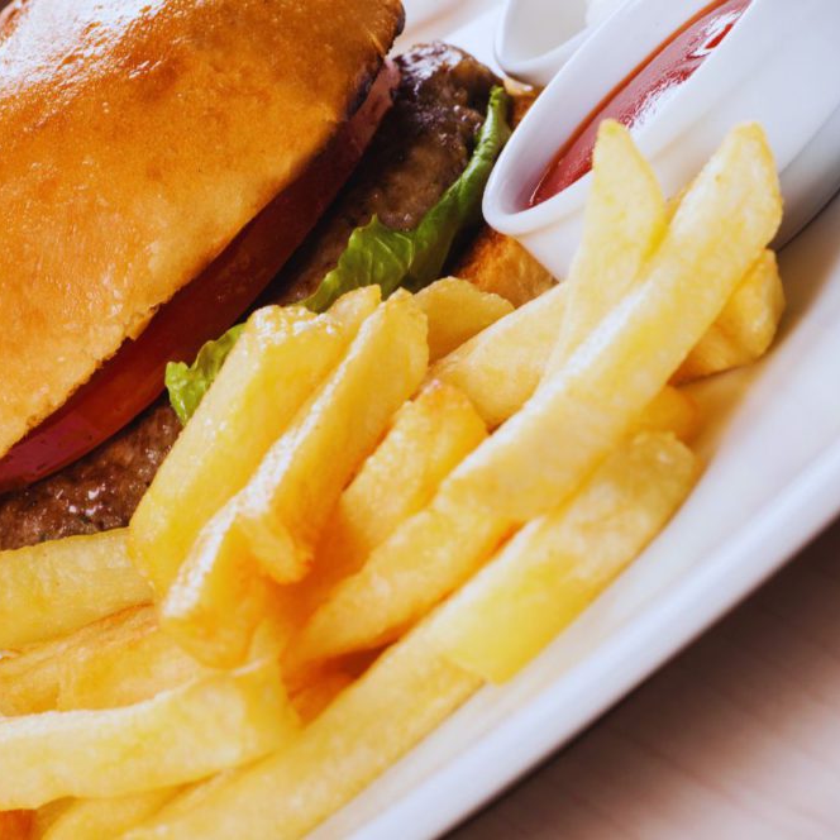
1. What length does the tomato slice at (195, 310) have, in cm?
8.3 cm
